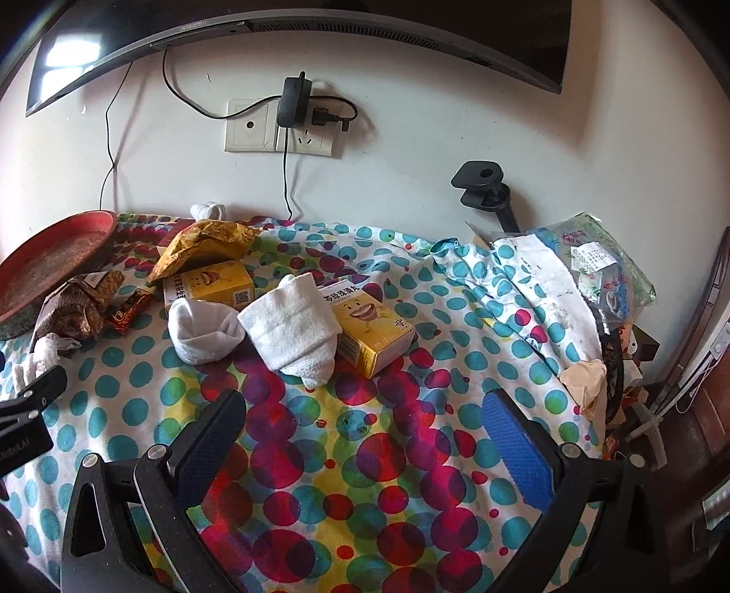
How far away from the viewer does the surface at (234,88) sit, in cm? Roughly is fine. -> approximately 29 centimetres
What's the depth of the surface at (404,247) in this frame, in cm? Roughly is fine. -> approximately 42 centimetres
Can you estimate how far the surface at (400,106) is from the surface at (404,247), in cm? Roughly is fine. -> approximately 22 centimetres
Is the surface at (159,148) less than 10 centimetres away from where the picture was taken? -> nope
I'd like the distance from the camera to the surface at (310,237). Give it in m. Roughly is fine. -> approximately 0.37 metres
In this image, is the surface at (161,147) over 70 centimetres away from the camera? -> nope
